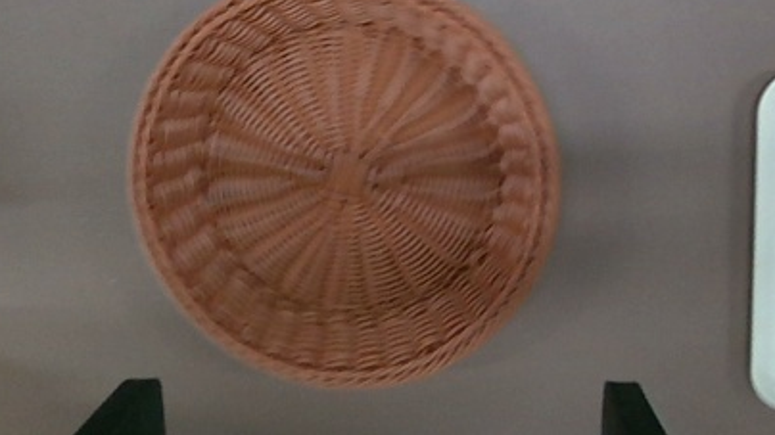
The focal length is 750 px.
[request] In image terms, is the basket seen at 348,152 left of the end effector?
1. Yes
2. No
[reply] 1
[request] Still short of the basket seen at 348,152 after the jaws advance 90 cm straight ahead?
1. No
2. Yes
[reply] 1
